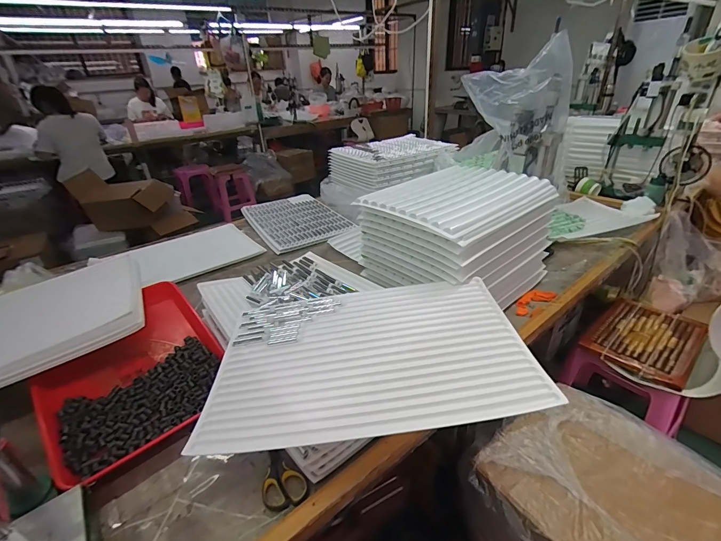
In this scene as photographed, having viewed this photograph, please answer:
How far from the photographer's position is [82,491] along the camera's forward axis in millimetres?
504

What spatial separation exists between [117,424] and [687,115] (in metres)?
1.790

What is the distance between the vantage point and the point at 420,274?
2.608 feet

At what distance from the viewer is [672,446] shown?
0.767 m

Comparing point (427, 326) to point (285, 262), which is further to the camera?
point (285, 262)

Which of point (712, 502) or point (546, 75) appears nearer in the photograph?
point (712, 502)

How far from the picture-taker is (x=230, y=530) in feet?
1.610

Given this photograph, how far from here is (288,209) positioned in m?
1.596

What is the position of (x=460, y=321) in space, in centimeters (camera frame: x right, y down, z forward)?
(18.1, 9.2, 63.3)

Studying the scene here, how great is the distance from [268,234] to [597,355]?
1.194 m

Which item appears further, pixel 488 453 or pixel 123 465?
pixel 488 453

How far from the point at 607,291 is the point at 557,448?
104.7 cm

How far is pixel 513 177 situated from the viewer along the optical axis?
917 mm

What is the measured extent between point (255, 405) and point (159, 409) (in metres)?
0.250

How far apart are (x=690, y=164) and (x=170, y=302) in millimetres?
1717

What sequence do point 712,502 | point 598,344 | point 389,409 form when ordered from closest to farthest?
point 389,409, point 712,502, point 598,344

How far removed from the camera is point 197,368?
2.372 feet

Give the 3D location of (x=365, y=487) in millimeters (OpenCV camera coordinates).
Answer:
(7, 336, 542)

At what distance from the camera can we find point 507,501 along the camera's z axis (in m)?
0.705

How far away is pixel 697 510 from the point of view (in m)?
0.667

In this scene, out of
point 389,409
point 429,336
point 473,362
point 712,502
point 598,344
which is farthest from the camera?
point 598,344

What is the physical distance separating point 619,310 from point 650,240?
347mm

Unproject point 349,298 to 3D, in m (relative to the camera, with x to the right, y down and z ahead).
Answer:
(-0.023, 0.058, 0.726)
